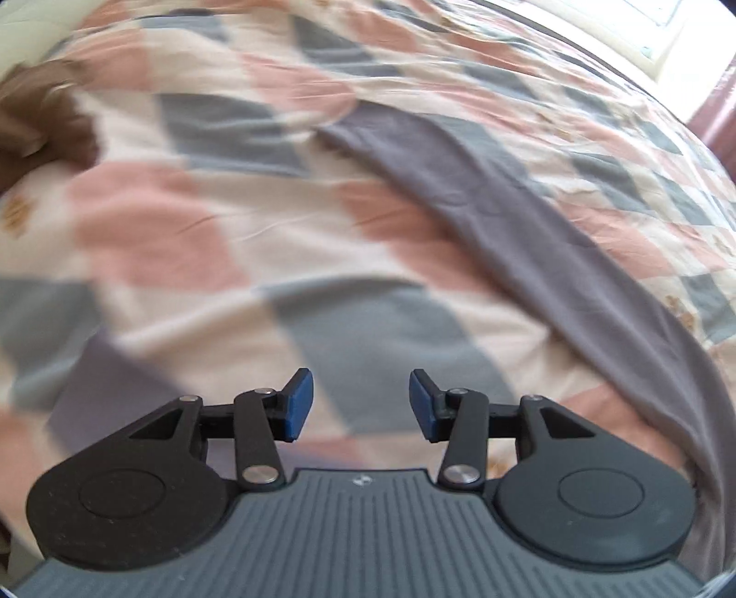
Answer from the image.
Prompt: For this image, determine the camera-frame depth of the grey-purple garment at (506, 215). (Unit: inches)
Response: 13.6 in

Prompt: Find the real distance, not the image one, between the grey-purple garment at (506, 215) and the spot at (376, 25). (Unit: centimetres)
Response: 45.4 cm

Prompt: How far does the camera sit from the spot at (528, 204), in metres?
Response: 0.362 m

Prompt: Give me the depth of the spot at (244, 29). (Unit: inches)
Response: 14.7 in

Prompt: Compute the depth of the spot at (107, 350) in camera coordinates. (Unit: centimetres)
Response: 19.6 cm

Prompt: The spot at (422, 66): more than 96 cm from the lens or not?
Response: no

